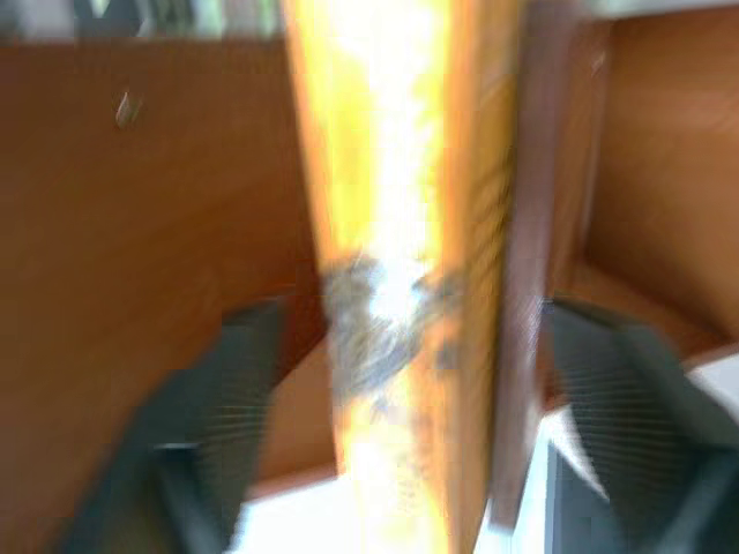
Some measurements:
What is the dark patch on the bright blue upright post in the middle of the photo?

The post is yellow-orange, not blue; the patch is a grey, irregular smudge.

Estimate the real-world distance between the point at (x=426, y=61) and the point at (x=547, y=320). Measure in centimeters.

Around 6.0cm

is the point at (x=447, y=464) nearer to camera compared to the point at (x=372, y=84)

Nope

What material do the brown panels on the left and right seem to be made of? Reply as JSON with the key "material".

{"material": "wood"}

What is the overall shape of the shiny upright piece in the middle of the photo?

Long, straight and narrow, like a post

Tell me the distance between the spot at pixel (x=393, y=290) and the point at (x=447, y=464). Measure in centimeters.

Around 4.2cm

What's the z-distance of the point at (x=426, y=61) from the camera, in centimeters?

Around 6.6cm

